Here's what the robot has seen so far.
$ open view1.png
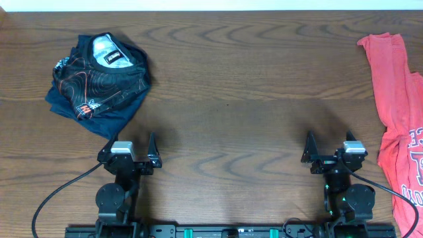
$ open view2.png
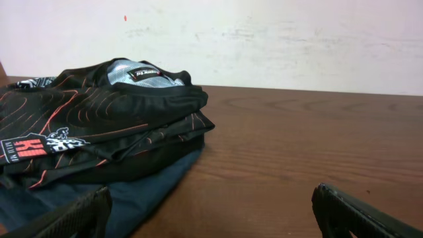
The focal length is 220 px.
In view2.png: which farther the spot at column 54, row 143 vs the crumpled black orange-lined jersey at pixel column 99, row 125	the crumpled black orange-lined jersey at pixel column 99, row 125
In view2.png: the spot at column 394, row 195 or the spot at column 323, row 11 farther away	the spot at column 323, row 11
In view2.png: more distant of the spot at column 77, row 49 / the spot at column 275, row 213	the spot at column 77, row 49
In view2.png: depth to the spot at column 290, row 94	59 cm
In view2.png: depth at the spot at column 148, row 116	26 cm
